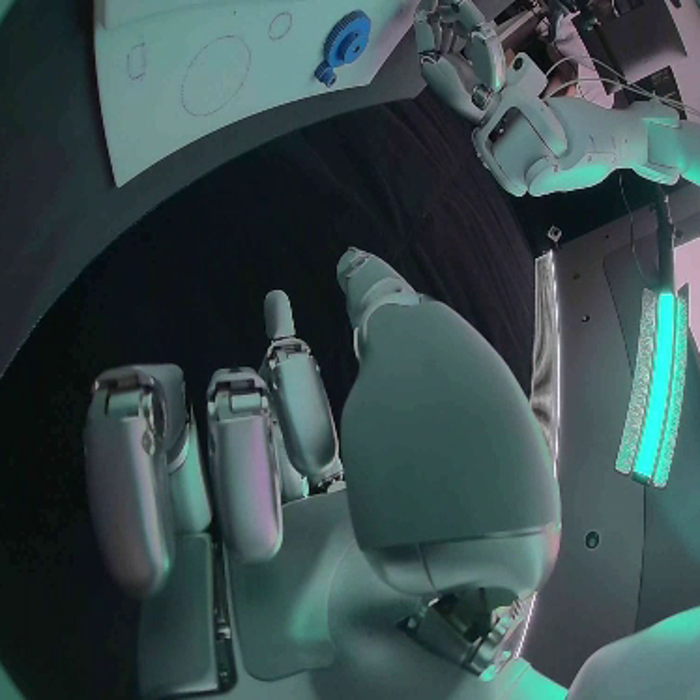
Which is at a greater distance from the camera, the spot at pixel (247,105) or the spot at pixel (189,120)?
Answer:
In this photo, of the spot at pixel (247,105) and the spot at pixel (189,120), the more distant one is the spot at pixel (247,105).
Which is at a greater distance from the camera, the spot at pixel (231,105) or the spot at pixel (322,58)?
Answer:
In this photo, of the spot at pixel (231,105) and the spot at pixel (322,58), the more distant one is the spot at pixel (322,58).
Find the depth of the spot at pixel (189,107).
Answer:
The spot at pixel (189,107) appears at a camera distance of 146 millimetres.
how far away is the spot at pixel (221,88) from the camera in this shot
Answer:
From where the picture was taken, the spot at pixel (221,88) is about 158 millimetres away.
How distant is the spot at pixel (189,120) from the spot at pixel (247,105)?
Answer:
Measured in 3D, the distance from the spot at pixel (247,105) to the spot at pixel (189,120) is 72 millimetres.
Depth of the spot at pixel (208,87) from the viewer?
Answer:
By my estimate, the spot at pixel (208,87) is 145 millimetres from the camera.
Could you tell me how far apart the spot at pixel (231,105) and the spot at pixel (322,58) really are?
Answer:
The estimated distance from the spot at pixel (322,58) to the spot at pixel (231,105) is 128 millimetres.
